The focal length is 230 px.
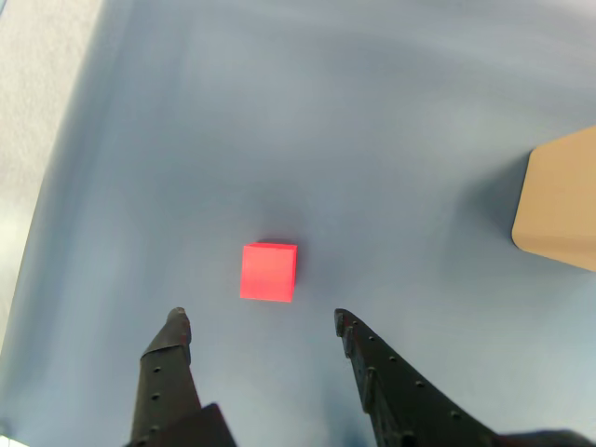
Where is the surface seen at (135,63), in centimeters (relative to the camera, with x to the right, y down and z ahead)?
(-11.6, -11.8, 16.8)

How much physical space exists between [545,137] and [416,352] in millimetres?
179

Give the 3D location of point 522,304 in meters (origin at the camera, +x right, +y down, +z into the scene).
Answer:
(0.167, 0.058, 0.164)

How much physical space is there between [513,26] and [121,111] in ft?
0.94

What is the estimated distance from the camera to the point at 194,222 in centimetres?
17.5

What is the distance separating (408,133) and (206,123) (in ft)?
0.48

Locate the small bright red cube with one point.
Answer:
(267, 272)

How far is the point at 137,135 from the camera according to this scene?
172 millimetres

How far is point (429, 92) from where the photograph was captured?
6.27 inches

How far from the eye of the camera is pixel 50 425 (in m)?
0.20

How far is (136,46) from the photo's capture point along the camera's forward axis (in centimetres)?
16.7

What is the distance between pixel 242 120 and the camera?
168mm

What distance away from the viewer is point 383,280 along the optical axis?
16.9 centimetres

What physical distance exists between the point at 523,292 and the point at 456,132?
125 millimetres

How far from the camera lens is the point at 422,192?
16.4cm
